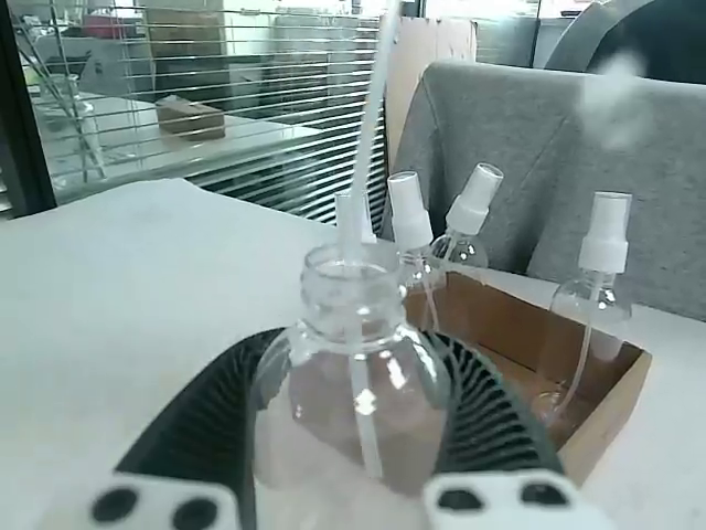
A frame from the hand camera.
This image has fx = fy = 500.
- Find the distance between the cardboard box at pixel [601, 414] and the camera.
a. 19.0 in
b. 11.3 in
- b
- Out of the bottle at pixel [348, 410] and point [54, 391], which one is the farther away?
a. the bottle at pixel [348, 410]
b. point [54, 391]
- b
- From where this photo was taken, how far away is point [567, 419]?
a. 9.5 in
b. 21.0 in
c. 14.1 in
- c
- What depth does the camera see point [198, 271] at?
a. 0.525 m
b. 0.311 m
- a
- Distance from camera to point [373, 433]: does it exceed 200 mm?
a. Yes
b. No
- b
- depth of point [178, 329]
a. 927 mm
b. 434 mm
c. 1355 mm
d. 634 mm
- b
